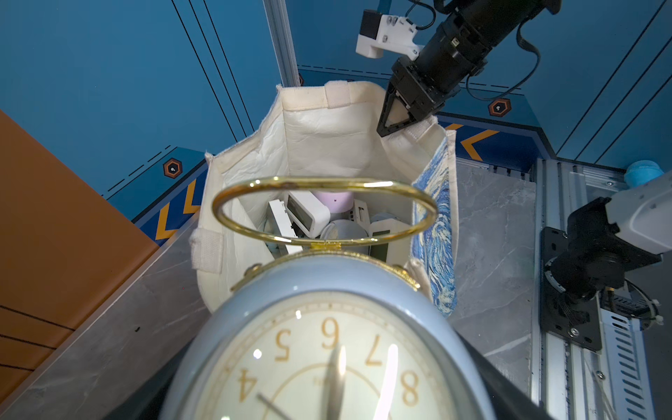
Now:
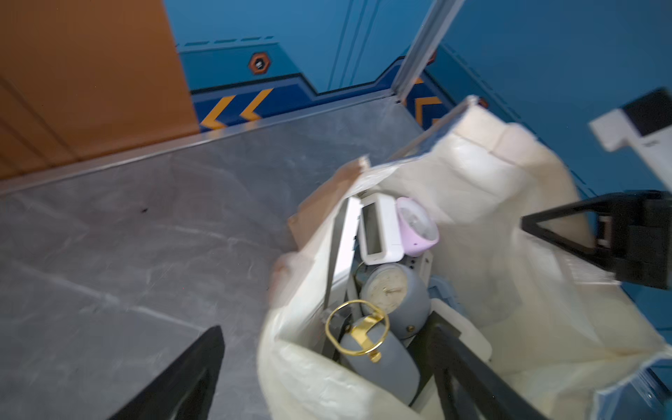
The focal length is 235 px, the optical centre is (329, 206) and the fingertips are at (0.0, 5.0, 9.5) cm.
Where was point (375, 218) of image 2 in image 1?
[296, 204]
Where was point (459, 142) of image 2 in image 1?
[300, 115]
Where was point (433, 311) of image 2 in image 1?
[372, 233]
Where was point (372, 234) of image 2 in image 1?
[301, 215]
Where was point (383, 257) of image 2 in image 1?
[314, 224]
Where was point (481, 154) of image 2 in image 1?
[322, 112]
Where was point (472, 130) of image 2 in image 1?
[299, 102]
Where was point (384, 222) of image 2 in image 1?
[301, 201]
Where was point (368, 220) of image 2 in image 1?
[295, 209]
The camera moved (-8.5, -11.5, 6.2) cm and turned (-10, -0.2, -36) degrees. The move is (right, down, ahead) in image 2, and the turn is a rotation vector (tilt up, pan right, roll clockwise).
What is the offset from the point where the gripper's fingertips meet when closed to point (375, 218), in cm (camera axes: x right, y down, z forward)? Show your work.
Match in image 1: (296, 204)
Lens distortion: small
Without the rotation = (296, 204) rotated by (10, 0.2, 36) degrees = (316, 146)
Shift in y = 146 − 218 = -72 px
Pixels from centre = 146 − 206 = -60 px
Depth = (focal length × move down − pixels from centre × move ahead) / shift = (235 × (-11.5) − (-60) × 6.2) / (-72) = (-2702.5 − (-372)) / (-72) = -2330.5 / (-72) = 32.4 cm
Right of the camera = (x − centre x) × depth / focal length = (375 − 329) × 32.4 / 235 = 6.3 cm
Down from the camera = (y − centre y) × depth / focal length = (218 − 206) × 32.4 / 235 = 1.7 cm
From the fingertips = (right, down, depth) − fingertips = (6.3, 1.7, 32.4) − (0.0, 5.0, 9.5) = (6.3, -3.3, 22.9) cm
If I closed now, would that point be between the fingertips? no
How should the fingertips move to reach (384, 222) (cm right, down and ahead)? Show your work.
Match in image 1: (301, 201)
Lens distortion: small
Without the rotation = (301, 201) rotated by (10, 0.2, 36) degrees = (322, 146)
Shift in y = 146 − 222 = -76 px
Pixels from centre = 146 − 206 = -60 px
Depth = (focal length × move down − pixels from centre × move ahead) / shift = (235 × (-11.5) − (-60) × 6.2) / (-76) = (-2702.5 − (-372)) / (-76) = -2330.5 / (-76) = 30.7 cm
Right of the camera = (x − centre x) × depth / focal length = (384 − 329) × 30.7 / 235 = 7.2 cm
Down from the camera = (y − centre y) × depth / focal length = (222 − 206) × 30.7 / 235 = 2.1 cm
From the fingertips = (right, down, depth) − fingertips = (7.2, 2.1, 30.7) − (0.0, 5.0, 9.5) = (7.2, -2.9, 21.2) cm
If I closed now, would that point be between the fingertips? no
